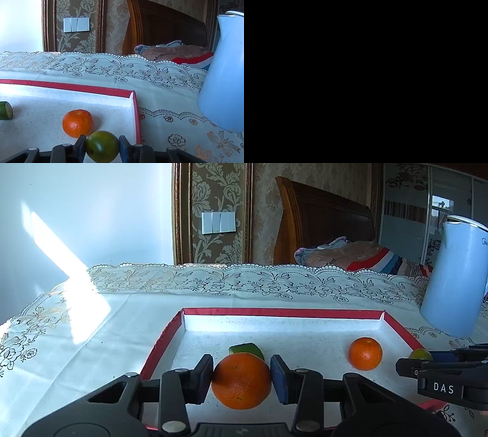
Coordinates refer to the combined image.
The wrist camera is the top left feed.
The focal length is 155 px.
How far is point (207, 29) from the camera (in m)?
2.096
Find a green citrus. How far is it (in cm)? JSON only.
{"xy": [103, 150], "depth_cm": 12.5}
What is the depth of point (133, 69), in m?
0.481
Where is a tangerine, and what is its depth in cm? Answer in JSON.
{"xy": [77, 123], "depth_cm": 20.6}
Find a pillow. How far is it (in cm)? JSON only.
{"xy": [173, 53], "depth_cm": 109.2}
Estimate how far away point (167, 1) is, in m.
1.311
